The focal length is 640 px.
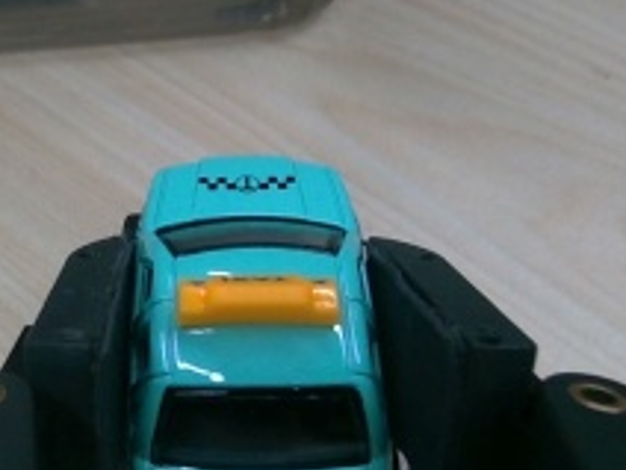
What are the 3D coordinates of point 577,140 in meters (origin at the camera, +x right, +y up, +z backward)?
(0.064, 0.023, -0.175)

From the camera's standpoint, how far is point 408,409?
8.7 cm

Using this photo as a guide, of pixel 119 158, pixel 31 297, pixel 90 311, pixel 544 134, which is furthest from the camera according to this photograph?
pixel 544 134

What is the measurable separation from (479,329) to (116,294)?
0.146 feet

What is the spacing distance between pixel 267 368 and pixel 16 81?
0.409ft

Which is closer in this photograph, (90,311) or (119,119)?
(90,311)

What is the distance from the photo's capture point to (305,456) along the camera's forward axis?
0.262ft

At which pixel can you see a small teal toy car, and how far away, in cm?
[255,368], 8.1 cm

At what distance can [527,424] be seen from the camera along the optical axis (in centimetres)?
7.6

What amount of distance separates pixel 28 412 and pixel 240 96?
0.122 metres

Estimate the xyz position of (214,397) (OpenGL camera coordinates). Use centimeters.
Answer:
(-1.3, -2.0, -8.0)

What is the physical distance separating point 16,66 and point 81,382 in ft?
0.423

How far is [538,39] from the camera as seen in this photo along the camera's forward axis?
195mm

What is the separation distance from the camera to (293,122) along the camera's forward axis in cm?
16.7

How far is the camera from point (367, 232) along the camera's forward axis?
15.1 centimetres

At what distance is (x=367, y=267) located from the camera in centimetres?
9.9

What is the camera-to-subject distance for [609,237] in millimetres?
159

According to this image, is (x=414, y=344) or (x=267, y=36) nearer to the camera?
(x=414, y=344)
